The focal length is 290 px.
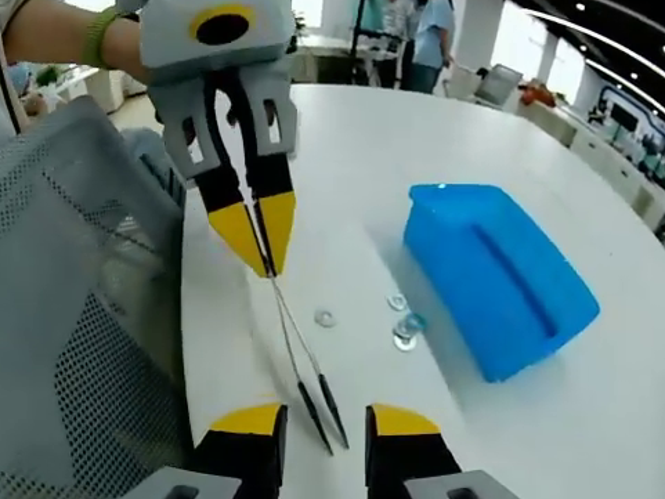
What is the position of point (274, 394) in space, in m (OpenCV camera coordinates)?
(-0.034, 0.085, 0.155)

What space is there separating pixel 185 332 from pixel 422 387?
161mm

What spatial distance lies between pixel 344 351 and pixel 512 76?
7.572ft

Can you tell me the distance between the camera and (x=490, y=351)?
0.168 m

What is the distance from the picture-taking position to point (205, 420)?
0.136 metres

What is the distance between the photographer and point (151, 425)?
0.454 feet

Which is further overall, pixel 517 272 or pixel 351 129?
pixel 351 129

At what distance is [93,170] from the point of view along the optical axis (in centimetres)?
16.3

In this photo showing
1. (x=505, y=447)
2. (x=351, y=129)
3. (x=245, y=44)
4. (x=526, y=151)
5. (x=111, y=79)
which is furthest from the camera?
(x=111, y=79)

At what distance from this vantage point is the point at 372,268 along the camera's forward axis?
0.236 m

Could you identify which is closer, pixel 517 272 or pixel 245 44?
pixel 245 44

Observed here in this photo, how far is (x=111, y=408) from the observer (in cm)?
12.1

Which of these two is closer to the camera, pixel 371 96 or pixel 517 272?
pixel 517 272

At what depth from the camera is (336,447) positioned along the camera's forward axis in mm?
137

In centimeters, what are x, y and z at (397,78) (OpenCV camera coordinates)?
(57.7, -151.1, 220.9)

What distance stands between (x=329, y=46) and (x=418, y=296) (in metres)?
2.105

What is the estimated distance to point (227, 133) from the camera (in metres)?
0.401

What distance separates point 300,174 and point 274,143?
179mm

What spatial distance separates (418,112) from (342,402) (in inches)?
24.14

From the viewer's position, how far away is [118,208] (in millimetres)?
187

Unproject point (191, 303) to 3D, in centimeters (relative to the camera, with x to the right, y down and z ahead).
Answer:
(-10.1, 3.8, 19.0)

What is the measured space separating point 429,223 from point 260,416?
18.5 centimetres

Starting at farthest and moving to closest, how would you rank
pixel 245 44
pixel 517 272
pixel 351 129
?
pixel 351 129 > pixel 517 272 > pixel 245 44
